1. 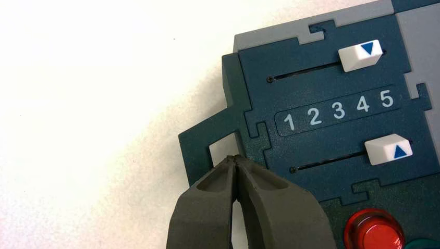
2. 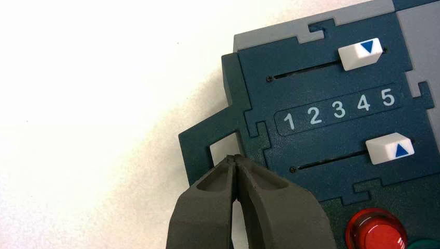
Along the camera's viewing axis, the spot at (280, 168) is 13.5 centimeters out.
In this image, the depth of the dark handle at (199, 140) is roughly 13.7 centimeters.
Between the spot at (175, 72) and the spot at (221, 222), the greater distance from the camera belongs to the spot at (175, 72).
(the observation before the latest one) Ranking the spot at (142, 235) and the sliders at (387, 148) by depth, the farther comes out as the spot at (142, 235).
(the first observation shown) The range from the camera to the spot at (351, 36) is 13.9 centimeters.
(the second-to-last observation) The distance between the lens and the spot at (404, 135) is 13.5 centimeters.
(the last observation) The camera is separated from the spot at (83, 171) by 21.8 centimeters.
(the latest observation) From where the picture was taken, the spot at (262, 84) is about 13.7 centimeters away.
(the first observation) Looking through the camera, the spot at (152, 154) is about 21.8 centimeters away.
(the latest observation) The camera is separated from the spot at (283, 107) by 13.6 centimeters.
